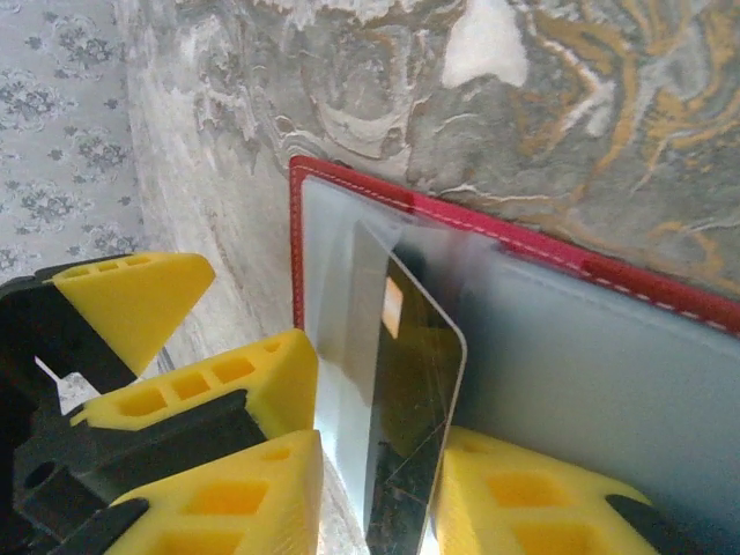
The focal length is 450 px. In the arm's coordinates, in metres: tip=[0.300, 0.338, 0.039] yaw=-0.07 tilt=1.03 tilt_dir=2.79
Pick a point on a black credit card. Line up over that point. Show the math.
Black credit card: pixel (416, 394)
Going straight down, the gripper lands at: (407, 437)
Gap right in the image ~ 0.002 m
Gap up in the image ~ 0.011 m
Image right, in the arm's axes = (cos(yaw), sin(yaw)) = (cos(-0.07), sin(-0.07)) = (0.998, -0.070)
Image up, in the arm's axes = (-sin(yaw), cos(yaw)) = (0.070, 0.998)
Move = gap right * image right + gap up * image up = 0.002 * (0.998, -0.070) + 0.011 * (0.070, 0.998) = (0.003, 0.011) m
Target = tip + move = (0.300, 0.338) + (0.003, 0.011) = (0.303, 0.349) m
Distance to move = sqrt(0.003**2 + 0.011**2) = 0.011 m
Already lined up (within 0.02 m)? 0.011 < 0.02, so yes
